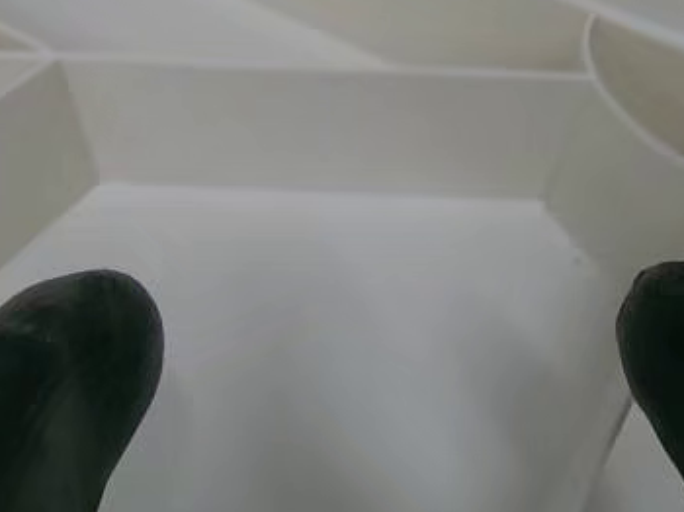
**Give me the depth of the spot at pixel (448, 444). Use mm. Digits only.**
132

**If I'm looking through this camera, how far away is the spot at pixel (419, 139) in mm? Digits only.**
167

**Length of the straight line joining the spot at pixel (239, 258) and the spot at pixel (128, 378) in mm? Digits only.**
74

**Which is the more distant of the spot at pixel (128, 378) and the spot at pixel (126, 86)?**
spot at pixel (126, 86)

